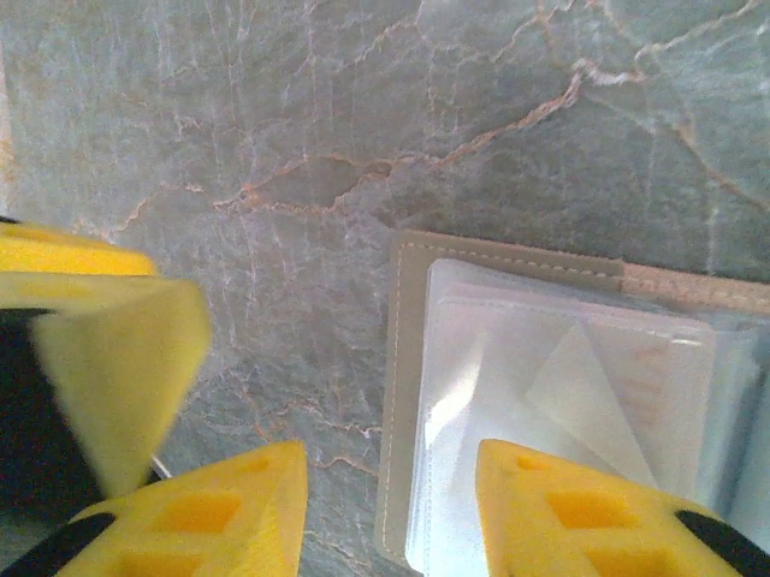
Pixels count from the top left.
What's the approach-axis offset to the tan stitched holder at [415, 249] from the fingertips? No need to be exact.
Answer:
~0.05 m
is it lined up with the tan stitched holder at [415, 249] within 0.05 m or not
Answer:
yep
